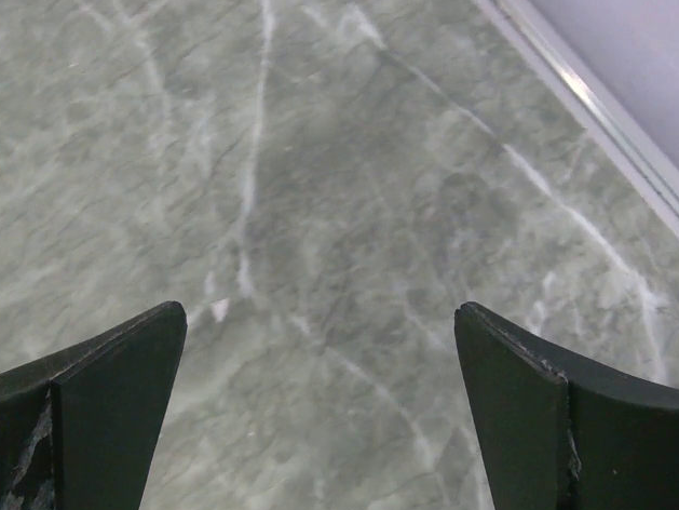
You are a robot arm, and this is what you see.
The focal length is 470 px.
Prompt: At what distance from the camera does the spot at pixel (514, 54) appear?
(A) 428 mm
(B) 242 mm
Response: (B) 242 mm

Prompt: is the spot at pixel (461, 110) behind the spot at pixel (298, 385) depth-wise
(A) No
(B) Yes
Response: (B) Yes

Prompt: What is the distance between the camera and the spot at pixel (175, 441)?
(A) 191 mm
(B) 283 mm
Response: (A) 191 mm

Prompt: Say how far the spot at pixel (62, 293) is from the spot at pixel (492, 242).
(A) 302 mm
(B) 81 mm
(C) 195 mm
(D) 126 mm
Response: (C) 195 mm

